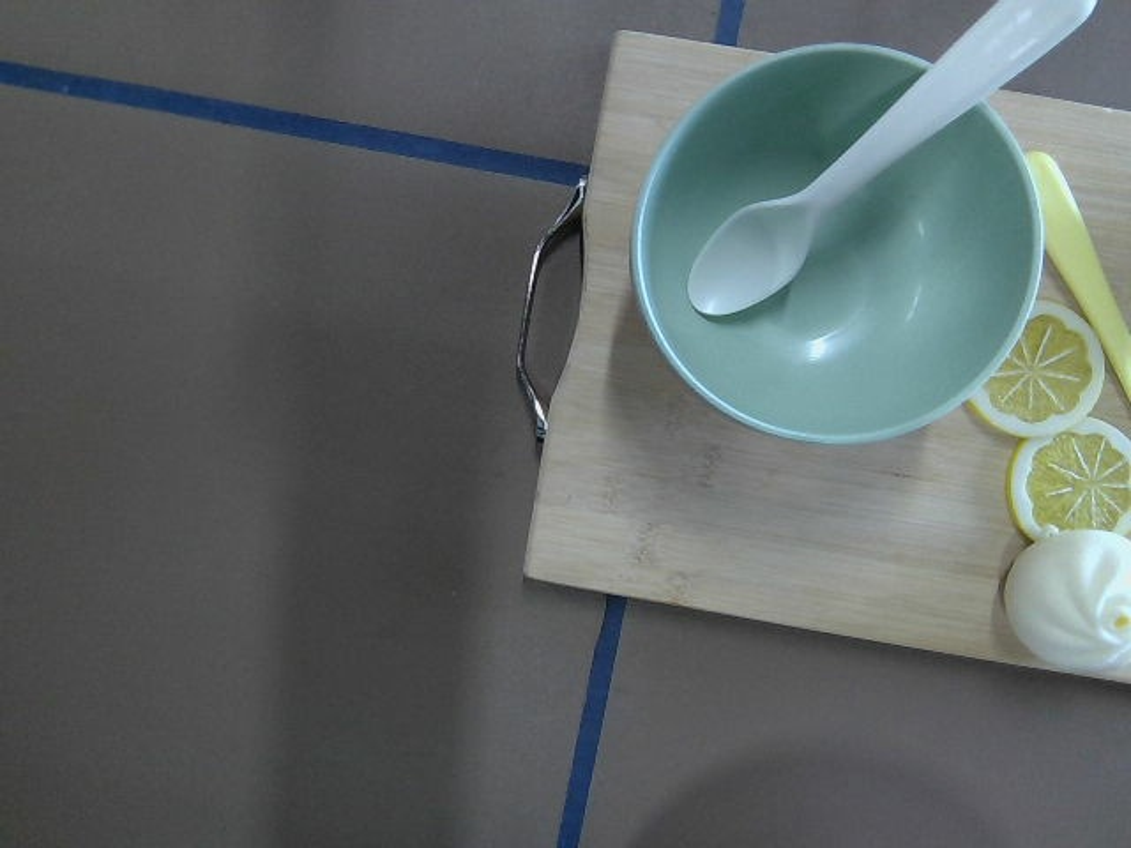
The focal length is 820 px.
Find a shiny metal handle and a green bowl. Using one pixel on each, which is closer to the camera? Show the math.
Shiny metal handle: at (568, 221), depth ≈ 36.0 cm
Green bowl: at (909, 301), depth ≈ 31.9 cm
Compare the depths: 31.9 < 36.0
Closer to the camera: green bowl
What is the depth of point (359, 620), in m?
0.37
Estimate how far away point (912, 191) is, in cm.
31.2
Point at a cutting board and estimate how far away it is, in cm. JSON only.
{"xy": [665, 504], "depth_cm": 35.7}
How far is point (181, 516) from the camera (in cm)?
37.2
